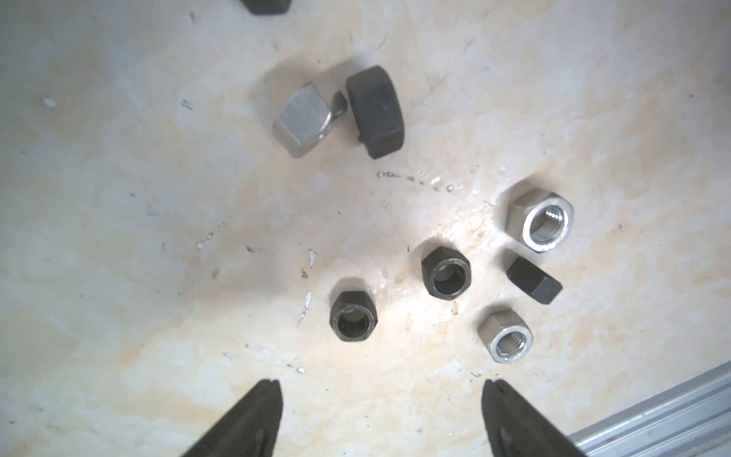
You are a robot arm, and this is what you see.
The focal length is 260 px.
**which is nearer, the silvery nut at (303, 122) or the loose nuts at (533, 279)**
The silvery nut.

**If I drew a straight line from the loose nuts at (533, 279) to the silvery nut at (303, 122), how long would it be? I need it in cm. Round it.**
11 cm or so.

